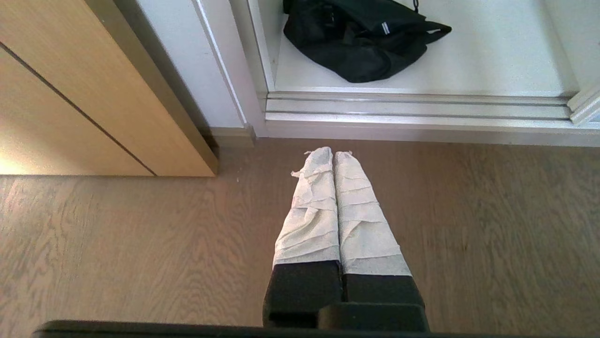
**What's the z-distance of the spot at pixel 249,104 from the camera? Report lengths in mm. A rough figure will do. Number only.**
698

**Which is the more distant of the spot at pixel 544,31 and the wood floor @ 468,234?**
spot at pixel 544,31

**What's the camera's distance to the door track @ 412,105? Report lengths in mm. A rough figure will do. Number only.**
763

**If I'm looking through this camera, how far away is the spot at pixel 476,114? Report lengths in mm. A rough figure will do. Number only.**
743

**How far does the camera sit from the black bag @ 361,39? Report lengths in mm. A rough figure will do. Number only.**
729

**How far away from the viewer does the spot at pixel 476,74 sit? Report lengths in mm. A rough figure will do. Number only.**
789

